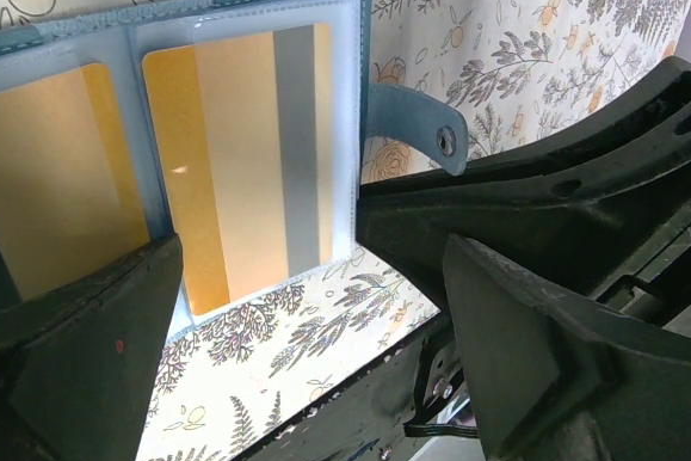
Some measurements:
What distance separates the gold striped credit card at 239,90 from the camera?
(A) 6.6 centimetres
(B) 13.8 centimetres
(C) 3.2 centimetres
(B) 13.8 centimetres
Can you confirm the gold striped credit card at 239,90 lies to the right of the end effector?
(A) Yes
(B) No
(B) No
